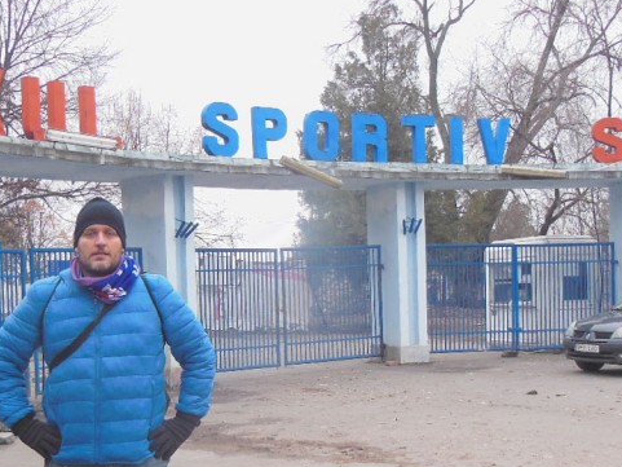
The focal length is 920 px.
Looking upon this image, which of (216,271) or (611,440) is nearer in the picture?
(611,440)

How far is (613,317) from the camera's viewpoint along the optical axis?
15747 mm

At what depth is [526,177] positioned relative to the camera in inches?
726

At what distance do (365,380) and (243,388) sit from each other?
2.14 metres

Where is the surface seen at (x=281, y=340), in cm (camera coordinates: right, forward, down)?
(-57, 1733, 204)

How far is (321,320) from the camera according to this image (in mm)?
17812

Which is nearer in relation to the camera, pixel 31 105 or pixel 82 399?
pixel 82 399

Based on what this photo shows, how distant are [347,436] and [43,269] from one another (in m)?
4.63

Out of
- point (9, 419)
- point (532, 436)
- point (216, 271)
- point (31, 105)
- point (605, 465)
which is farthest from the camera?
point (216, 271)

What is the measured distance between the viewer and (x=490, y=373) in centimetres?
1652

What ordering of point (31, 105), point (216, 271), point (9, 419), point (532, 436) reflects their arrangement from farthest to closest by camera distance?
1. point (216, 271)
2. point (31, 105)
3. point (532, 436)
4. point (9, 419)

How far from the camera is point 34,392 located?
1200 centimetres

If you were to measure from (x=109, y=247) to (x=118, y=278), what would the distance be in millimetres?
139

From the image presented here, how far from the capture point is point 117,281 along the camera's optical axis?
3.82 meters

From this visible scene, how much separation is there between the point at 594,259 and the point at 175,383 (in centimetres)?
1032

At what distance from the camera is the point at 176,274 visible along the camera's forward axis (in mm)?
15367

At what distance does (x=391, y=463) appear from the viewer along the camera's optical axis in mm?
8735

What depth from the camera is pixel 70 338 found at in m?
3.74

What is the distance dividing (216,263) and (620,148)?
920 centimetres

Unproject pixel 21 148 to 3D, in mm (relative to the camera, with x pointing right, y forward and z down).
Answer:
(-3921, 12447, -1146)

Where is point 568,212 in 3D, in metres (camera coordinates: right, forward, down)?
(10.18, 37.00, -0.77)

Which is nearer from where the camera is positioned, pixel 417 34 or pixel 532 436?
pixel 532 436

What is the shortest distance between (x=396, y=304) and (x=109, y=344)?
14.8 metres
